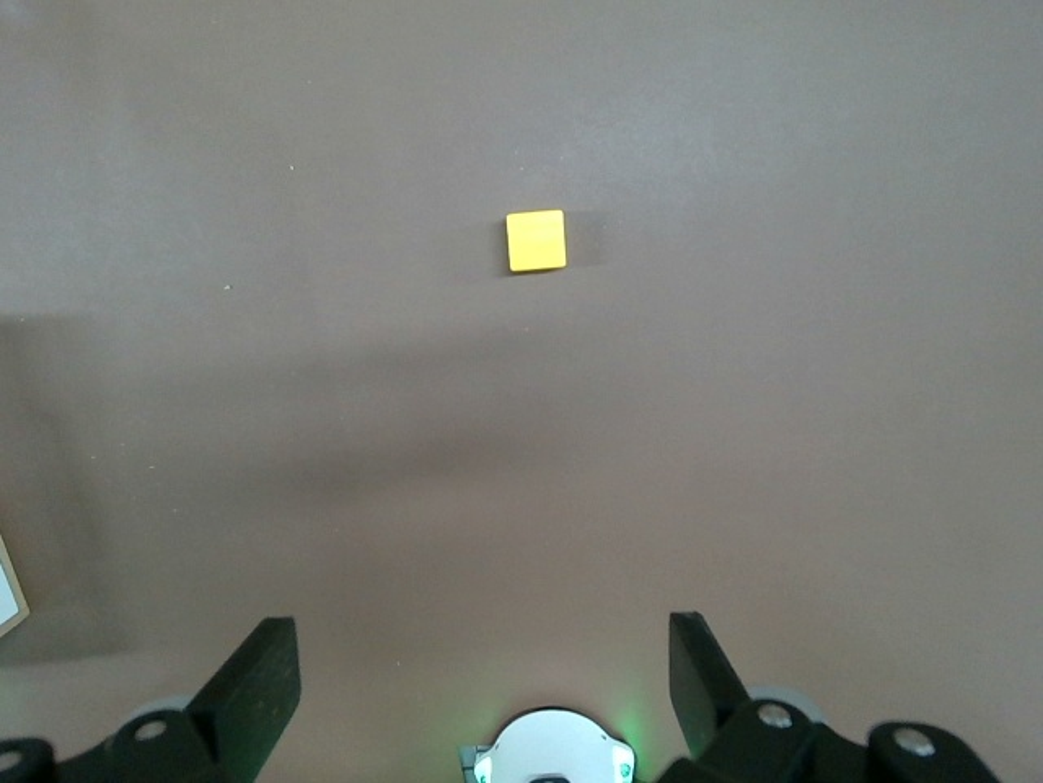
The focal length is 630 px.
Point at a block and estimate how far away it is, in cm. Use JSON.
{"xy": [533, 232], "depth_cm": 56.8}
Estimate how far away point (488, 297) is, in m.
0.618
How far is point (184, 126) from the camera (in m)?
0.587
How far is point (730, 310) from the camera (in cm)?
61.2
